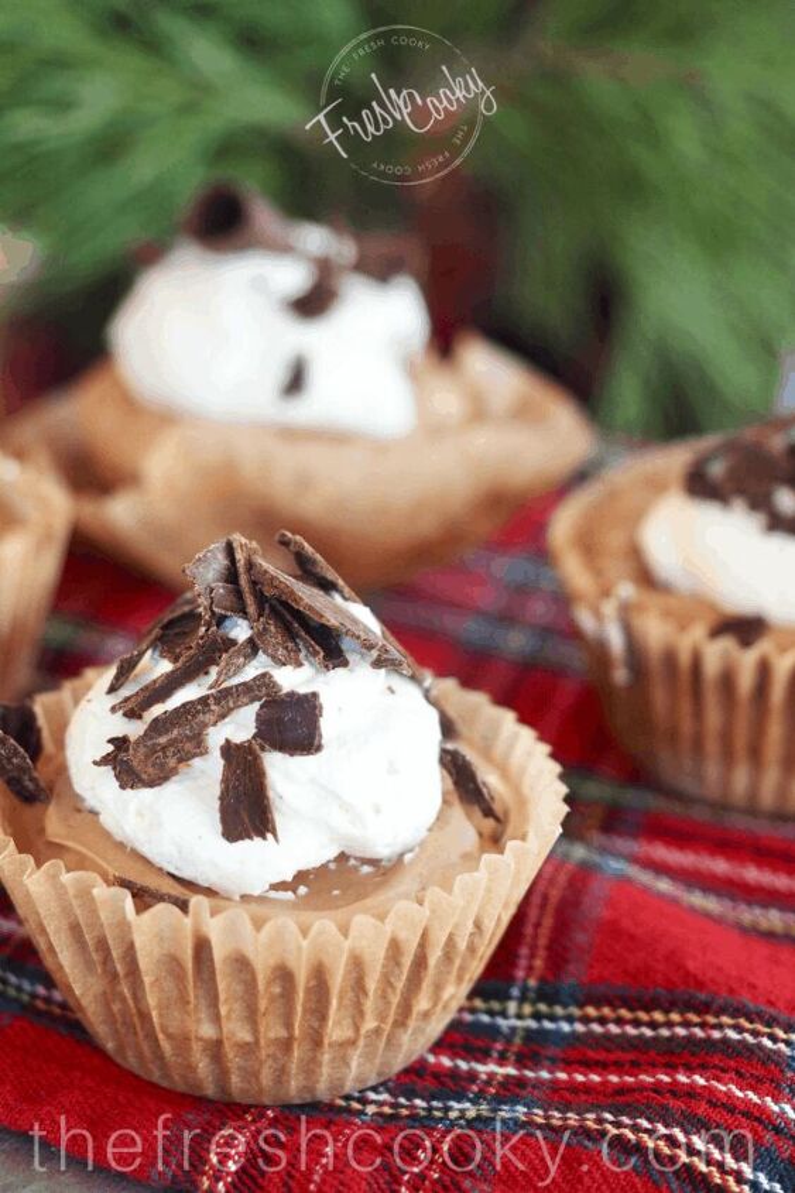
I'm about to grab the chocolate shaving at (180, 733). How wide is it in centimeters? -> 0.6 cm
Set the gripper width for the swirl of cream at (304, 789): how wide is it in centimeters? -> 4.1 cm
Seen from the camera, which is farther off, the swirl of cream at (304, 789) or the brown paper cupcake liner at (332, 475)? -> The brown paper cupcake liner
